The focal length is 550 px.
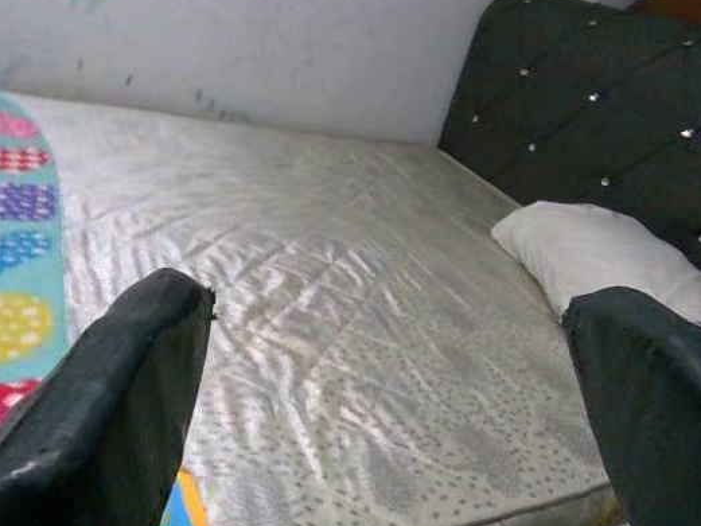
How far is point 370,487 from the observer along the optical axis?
0.55 meters

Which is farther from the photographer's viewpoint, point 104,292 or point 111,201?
point 111,201

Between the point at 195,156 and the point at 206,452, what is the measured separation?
2.744 feet

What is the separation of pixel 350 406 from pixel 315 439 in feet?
0.24

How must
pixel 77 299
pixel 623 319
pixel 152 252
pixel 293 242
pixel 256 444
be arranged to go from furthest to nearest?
pixel 293 242
pixel 152 252
pixel 77 299
pixel 256 444
pixel 623 319

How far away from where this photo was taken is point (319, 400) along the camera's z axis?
2.119 ft

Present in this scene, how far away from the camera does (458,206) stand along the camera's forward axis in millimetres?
1421

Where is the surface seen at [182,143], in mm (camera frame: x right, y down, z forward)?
(-390, -277, 1271)

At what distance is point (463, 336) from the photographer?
2.805ft

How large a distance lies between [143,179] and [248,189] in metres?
0.21

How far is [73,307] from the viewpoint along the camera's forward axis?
667mm

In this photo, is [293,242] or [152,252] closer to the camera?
[152,252]

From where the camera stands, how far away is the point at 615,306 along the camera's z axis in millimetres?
90

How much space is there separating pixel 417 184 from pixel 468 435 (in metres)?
0.92

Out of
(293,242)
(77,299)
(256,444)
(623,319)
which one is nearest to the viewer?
(623,319)

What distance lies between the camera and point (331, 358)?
721 millimetres

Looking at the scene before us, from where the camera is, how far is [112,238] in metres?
0.83

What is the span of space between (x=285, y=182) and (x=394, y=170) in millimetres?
415

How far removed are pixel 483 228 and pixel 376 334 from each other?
0.64 m

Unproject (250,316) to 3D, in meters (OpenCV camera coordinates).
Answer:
(-0.137, 0.074, 0.752)

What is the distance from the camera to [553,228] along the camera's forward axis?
3.787 ft

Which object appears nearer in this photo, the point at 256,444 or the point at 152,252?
the point at 256,444

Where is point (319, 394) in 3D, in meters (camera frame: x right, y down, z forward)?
(-0.037, 0.158, 0.653)
